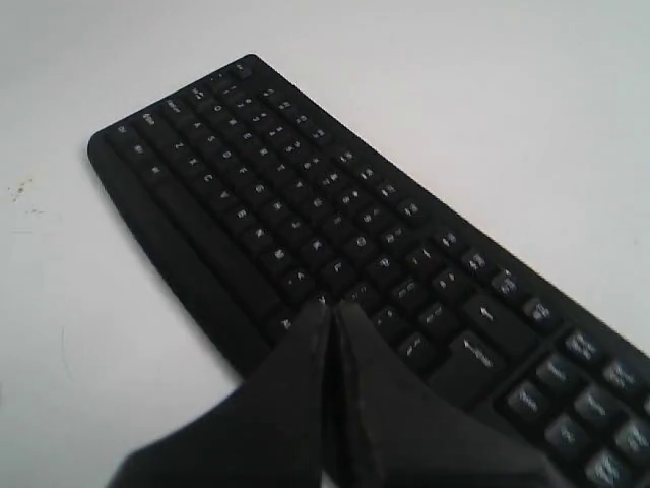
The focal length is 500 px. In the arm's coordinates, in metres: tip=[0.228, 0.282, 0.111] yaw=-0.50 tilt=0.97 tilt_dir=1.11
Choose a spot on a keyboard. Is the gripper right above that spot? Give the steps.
Keyboard: pixel (260, 207)
Where the gripper would land: (337, 462)
Offset right in the picture ≈ -0.043 m
Offset up in the picture ≈ 0.130 m
Picture right, in the arm's axes = (cos(yaw), sin(yaw)) = (cos(-0.50), sin(-0.50)) = (0.878, -0.479)
Picture up, in the arm's axes = (-sin(yaw), cos(yaw)) = (0.479, 0.878)
Move = offset right · picture right + offset up · picture up = -0.043 · (0.878, -0.479) + 0.130 · (0.479, 0.878) = (0.025, 0.135) m
Goal = tip + move = (0.228, 0.282) + (0.025, 0.135) = (0.253, 0.417) m
Distance to move = √(0.025² + 0.135²) = 0.137 m
Lined up (within 0.02 m)? 0.137 ≥ 0.02, so no
